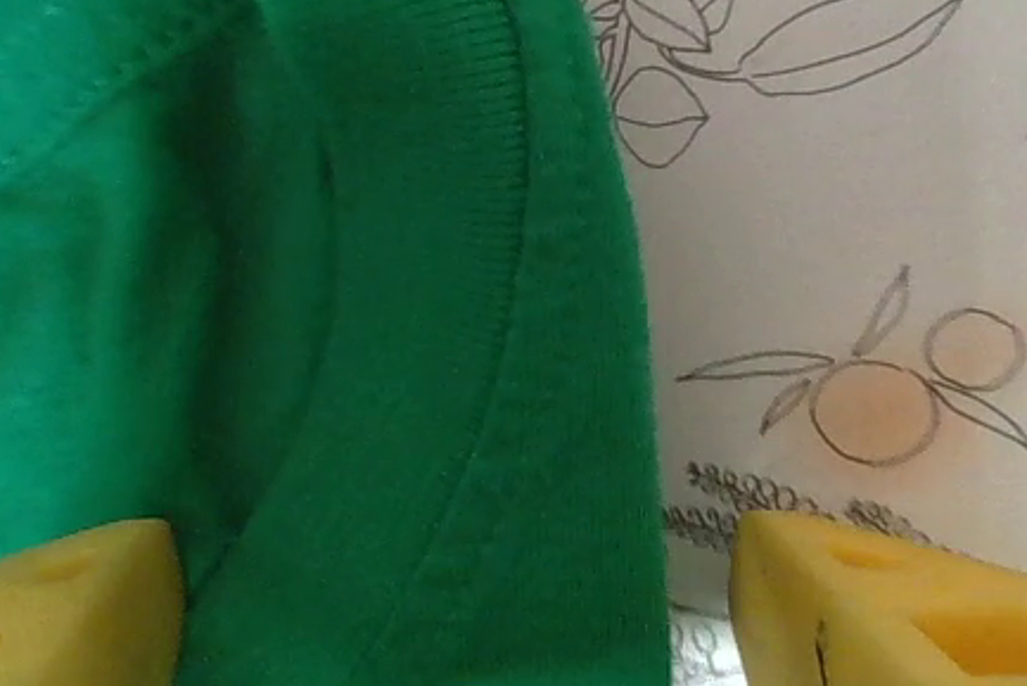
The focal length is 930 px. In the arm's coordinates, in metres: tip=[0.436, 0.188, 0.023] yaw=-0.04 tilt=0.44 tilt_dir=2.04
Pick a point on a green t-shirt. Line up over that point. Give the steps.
Green t-shirt: pixel (171, 181)
Where the gripper would land: (457, 559)
Offset right in the picture ≈ -0.031 m
Offset up in the picture ≈ 0.038 m
Picture right, in the arm's axes = (cos(yaw), sin(yaw)) = (cos(-0.04), sin(-0.04)) = (0.999, -0.040)
Picture up, in the arm's axes = (-sin(yaw), cos(yaw)) = (0.040, 0.999)
Move = offset right × picture right + offset up × picture up = -0.031 × (0.999, -0.040) + 0.038 × (0.040, 0.999) = (-0.029, 0.039) m
Goal = tip + move = (0.436, 0.188) + (-0.029, 0.039) = (0.407, 0.227) m
Distance to move = √((-0.029)² + 0.039²) = 0.049 m
Already lined up (within 0.02 m)? 0.049 ≥ 0.02, so no
